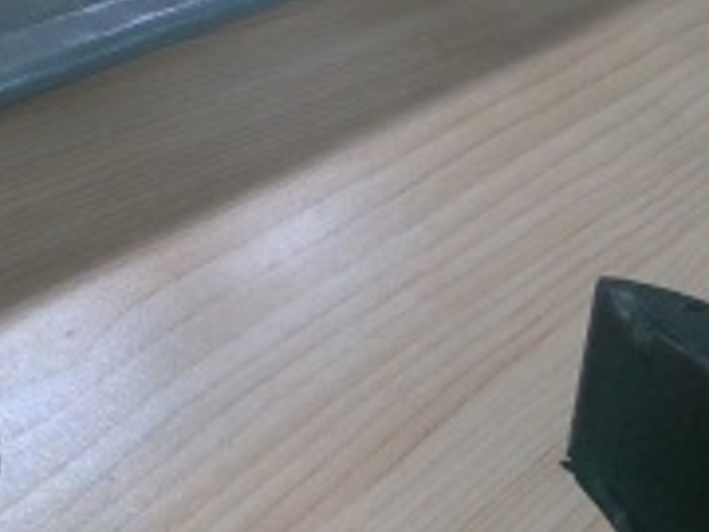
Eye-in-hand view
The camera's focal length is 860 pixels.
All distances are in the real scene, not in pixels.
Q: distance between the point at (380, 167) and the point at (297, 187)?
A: 3.2 cm
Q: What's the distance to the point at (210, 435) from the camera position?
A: 21.4 cm
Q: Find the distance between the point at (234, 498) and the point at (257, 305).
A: 5.7 cm
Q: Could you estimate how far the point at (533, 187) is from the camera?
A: 30.9 cm
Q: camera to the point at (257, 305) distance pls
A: 23.9 cm
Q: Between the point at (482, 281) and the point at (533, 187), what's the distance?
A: 4.9 cm
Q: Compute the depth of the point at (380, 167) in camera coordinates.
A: 28.5 cm
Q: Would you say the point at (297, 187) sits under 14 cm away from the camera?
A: No
